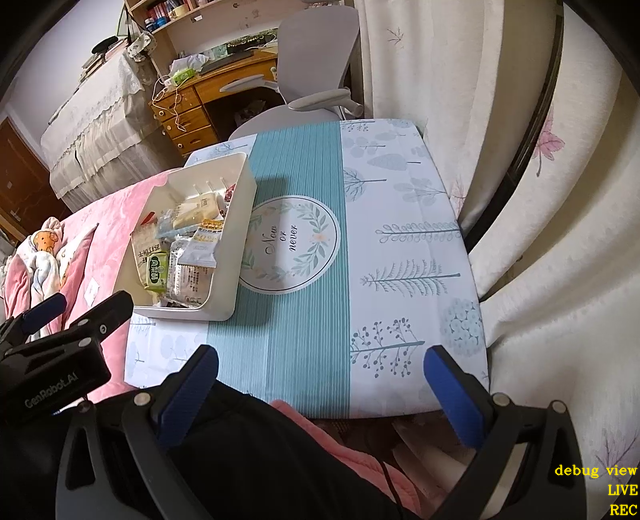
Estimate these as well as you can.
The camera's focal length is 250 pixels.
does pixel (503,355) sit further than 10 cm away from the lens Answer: Yes
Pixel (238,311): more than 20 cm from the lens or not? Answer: Yes
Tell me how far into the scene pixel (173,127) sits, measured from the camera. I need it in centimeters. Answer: 113.1
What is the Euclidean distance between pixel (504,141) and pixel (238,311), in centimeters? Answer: 46.5
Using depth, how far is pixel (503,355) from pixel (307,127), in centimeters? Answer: 65.8
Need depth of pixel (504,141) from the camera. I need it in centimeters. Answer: 21.5
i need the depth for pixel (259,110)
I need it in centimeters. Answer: 144.1
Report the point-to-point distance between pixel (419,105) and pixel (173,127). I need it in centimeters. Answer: 144.2
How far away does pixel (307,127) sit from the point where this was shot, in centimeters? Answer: 56.9
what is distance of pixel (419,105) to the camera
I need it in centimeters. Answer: 46.5
